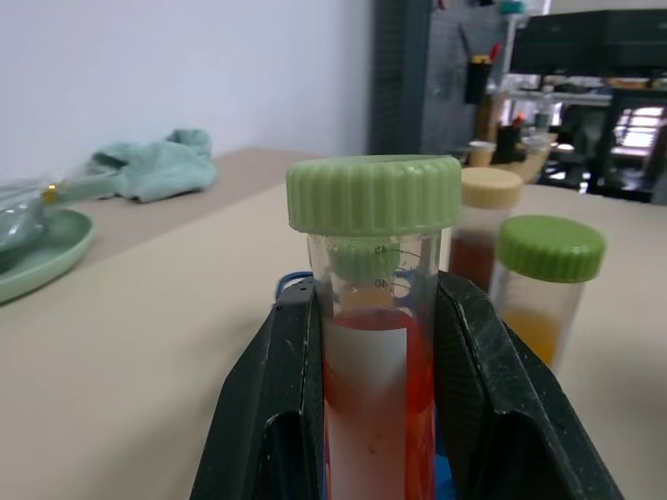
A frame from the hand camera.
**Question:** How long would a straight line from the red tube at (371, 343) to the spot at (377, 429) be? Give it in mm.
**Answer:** 19 mm.

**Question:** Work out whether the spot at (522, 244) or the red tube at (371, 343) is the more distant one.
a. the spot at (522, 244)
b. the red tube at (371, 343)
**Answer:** a. the spot at (522, 244)

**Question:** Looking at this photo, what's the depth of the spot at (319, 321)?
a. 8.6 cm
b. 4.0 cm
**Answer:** a. 8.6 cm

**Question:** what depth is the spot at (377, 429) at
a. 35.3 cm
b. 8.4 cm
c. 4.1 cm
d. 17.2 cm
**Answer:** b. 8.4 cm

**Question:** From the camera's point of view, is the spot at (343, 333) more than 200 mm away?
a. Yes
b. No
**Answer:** b. No

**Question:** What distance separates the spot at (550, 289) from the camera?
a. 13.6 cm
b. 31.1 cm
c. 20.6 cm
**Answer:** a. 13.6 cm

